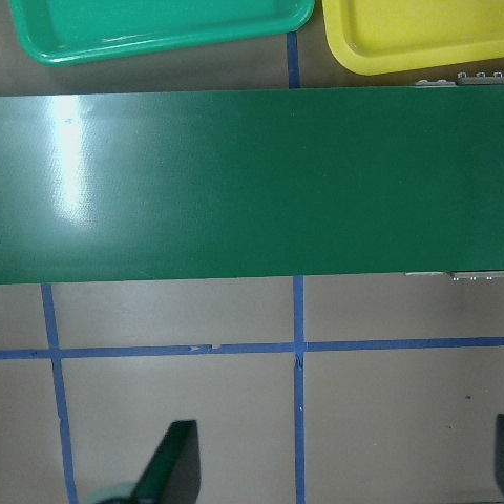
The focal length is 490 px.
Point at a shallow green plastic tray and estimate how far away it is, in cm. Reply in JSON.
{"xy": [61, 32], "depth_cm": 42.6}
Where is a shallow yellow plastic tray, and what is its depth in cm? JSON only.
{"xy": [374, 36], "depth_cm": 43.4}
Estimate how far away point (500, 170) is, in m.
0.395
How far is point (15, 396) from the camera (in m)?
0.501
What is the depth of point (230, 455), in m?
0.521
